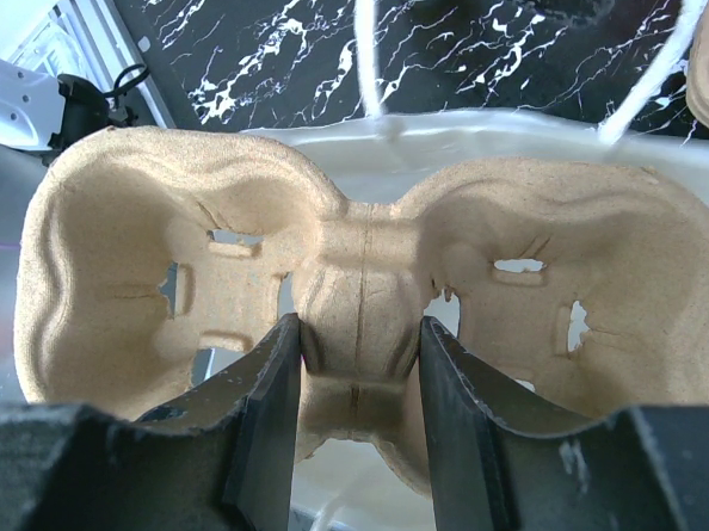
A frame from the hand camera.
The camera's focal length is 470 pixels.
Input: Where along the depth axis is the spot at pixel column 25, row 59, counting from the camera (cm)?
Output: 68.5 cm
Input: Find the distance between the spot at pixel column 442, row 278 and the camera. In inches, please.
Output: 6.6 in
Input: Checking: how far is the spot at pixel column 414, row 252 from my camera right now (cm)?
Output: 14.0 cm
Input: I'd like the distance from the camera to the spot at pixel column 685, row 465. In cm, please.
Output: 3.1 cm
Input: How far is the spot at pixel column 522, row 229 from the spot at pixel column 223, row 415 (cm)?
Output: 10.7 cm
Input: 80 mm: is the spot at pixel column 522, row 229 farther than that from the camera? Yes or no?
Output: yes
